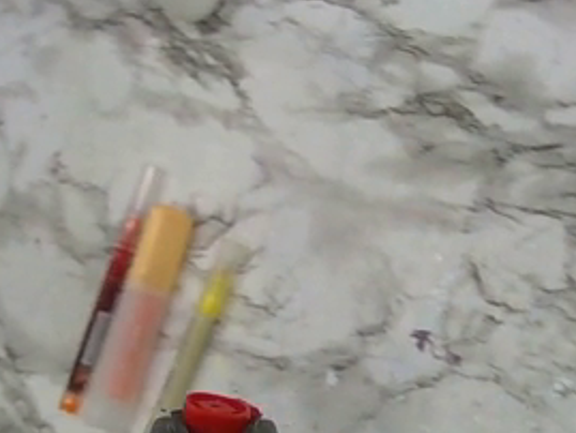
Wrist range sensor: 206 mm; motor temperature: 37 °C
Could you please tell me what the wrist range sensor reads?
206 mm
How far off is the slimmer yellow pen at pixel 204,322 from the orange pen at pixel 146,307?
0.034 meters.
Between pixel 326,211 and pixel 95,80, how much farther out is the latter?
0.112 meters.
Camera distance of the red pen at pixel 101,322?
0.447 meters.
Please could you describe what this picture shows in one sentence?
Three pen-like items, one red, one with an orange top and one yellowish, lie side by side on a white and grey marbled surface, with a red and grey object at the bottom edge.
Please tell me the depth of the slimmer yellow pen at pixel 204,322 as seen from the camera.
0.409 meters.
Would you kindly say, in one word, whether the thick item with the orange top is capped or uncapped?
Capped
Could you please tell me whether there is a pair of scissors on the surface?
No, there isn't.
